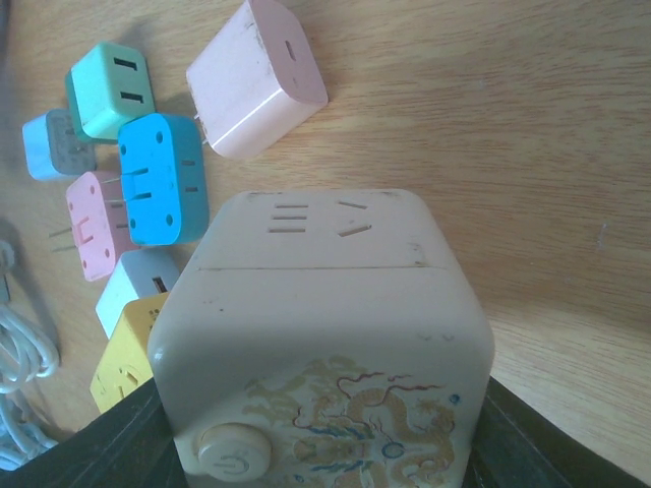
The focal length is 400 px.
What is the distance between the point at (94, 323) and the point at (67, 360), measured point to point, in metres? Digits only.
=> 0.078
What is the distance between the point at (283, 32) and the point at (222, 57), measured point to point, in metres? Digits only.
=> 0.023
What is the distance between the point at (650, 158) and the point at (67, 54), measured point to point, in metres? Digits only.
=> 0.331
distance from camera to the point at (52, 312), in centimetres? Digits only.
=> 35.5
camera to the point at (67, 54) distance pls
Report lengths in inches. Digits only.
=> 10.8
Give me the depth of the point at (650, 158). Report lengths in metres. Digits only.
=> 0.096
